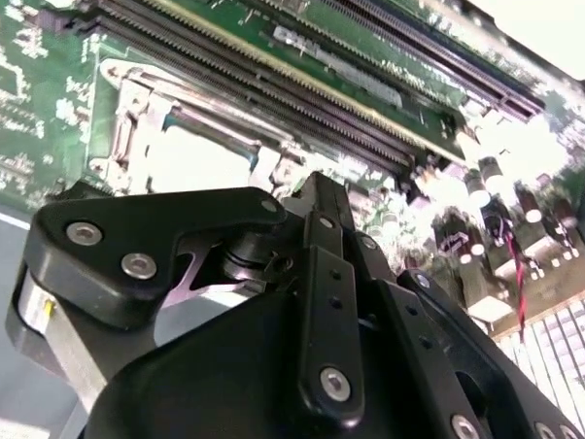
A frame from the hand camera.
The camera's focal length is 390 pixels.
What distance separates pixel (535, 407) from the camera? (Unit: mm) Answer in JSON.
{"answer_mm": 86}
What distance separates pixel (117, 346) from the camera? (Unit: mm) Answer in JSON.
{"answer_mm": 70}
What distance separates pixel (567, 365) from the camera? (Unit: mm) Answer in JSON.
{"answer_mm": 231}
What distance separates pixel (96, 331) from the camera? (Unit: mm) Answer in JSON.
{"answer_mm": 71}
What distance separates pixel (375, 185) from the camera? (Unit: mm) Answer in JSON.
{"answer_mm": 180}
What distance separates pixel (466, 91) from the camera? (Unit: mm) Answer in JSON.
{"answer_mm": 142}
